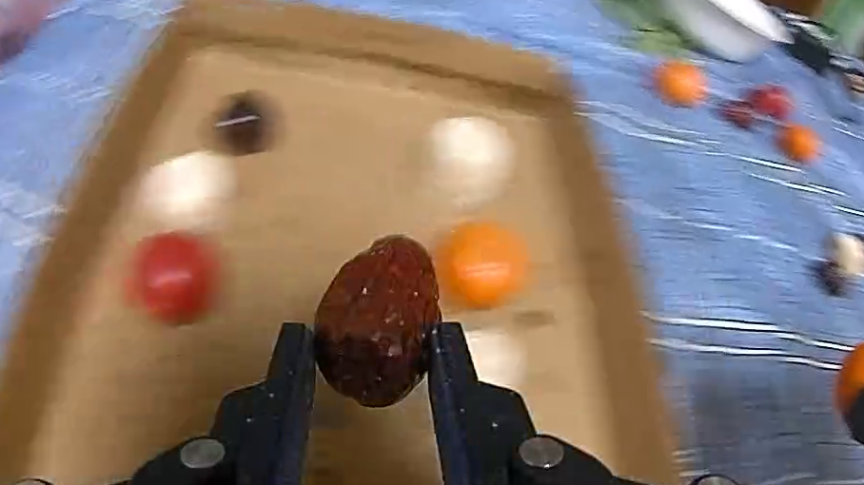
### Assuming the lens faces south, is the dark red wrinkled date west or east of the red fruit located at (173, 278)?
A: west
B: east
A

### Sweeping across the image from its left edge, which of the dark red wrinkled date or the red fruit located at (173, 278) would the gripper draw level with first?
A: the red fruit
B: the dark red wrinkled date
A

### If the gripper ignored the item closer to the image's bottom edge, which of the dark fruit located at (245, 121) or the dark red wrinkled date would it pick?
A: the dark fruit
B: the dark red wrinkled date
A

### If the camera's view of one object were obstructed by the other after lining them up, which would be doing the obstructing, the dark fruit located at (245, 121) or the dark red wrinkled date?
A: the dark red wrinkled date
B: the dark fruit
A

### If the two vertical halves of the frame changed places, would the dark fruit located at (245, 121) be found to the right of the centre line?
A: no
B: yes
B

